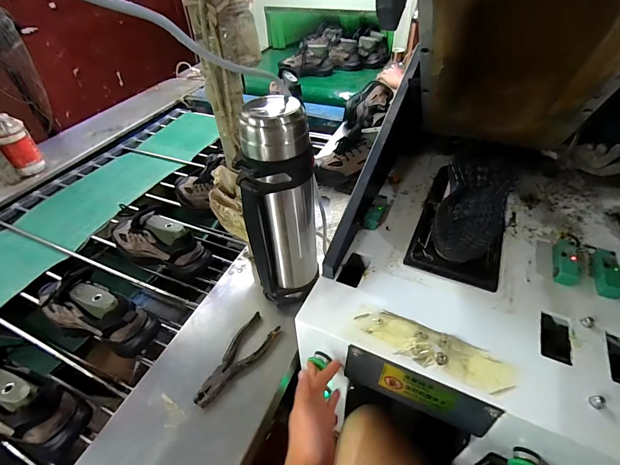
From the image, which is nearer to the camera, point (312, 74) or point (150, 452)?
point (150, 452)

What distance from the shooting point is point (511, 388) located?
42.5 centimetres

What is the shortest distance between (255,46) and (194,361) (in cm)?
55.8

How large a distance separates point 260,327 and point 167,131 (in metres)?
1.23

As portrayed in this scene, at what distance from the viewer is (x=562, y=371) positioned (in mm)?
441

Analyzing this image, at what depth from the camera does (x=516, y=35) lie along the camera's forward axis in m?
0.54

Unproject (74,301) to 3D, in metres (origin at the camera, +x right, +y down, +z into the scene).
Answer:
(-0.455, 0.132, 0.630)

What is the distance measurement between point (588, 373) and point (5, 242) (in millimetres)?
1450

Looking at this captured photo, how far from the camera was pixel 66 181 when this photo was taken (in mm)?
1231

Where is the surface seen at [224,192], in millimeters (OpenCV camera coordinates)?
(-173, -82, 664)

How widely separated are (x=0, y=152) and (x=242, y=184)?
44.86 inches

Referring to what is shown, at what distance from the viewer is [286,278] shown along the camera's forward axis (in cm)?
68.4

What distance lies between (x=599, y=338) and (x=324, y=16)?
2229mm

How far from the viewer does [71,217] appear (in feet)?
3.48

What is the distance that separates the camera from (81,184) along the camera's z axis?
1.22m

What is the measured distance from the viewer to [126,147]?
1.43 meters

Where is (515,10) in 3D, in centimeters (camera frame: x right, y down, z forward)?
(31.5, -34.1, 50.2)

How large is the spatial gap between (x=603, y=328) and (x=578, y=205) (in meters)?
0.31

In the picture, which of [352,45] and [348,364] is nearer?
[348,364]

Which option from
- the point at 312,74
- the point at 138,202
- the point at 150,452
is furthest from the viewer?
the point at 312,74

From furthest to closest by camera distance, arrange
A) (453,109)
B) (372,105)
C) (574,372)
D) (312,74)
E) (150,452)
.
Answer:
1. (312,74)
2. (372,105)
3. (453,109)
4. (150,452)
5. (574,372)

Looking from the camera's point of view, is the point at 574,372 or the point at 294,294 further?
the point at 294,294

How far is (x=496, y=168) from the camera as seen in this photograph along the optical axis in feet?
2.02
